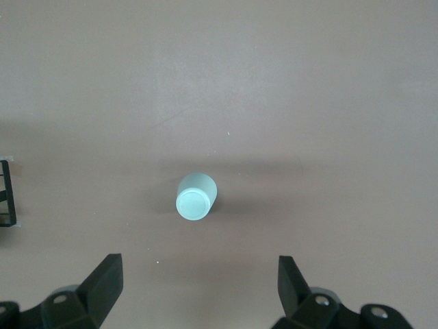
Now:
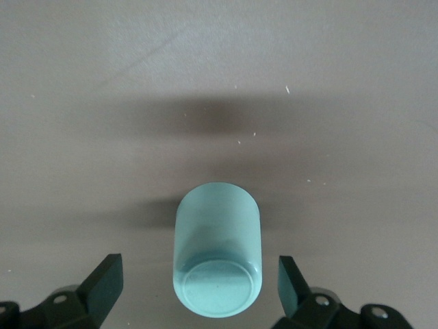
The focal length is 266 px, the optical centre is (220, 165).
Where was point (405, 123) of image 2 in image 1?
[281, 149]
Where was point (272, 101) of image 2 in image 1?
[223, 137]
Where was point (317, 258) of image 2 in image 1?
[247, 214]
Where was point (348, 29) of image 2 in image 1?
[253, 110]
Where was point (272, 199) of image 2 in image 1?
[224, 181]
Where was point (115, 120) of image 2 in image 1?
[157, 142]
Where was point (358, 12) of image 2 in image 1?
[256, 104]
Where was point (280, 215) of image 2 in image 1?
[228, 190]
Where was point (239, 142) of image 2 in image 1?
[209, 154]
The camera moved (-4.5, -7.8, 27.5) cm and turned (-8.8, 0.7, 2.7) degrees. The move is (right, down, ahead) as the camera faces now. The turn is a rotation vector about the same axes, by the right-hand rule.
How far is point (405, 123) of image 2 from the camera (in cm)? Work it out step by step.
In image 1: (281, 149)
Lens distortion: small
Corrected for the turn = (281, 149) rotated by (8.8, -0.7, -2.7) degrees = (277, 105)
Disparity in x = 277 - 405 = -128 px
Pixels from centre = 277 - 220 = 57 px
Depth = (focal length * move right - pixels from centre * move ahead) / disparity = (266 * (-4.5) - 57 * 27.5) / (-128) = (-1197 - 1567.5) / (-128) = -2764.5 / (-128) = 21.6 cm
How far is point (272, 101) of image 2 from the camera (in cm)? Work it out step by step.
In image 1: (223, 137)
Lens distortion: small
Corrected for the turn = (223, 137) rotated by (8.8, -0.7, -2.7) degrees = (217, 95)
Disparity in x = 217 - 272 = -55 px
Pixels from centre = 217 - 220 = -3 px
Depth = (focal length * move right - pixels from centre * move ahead) / disparity = (266 * (-4.5) - (-3) * 27.5) / (-55) = (-1197 - (-82.5)) / (-55) = -1114.5 / (-55) = 20.3 cm
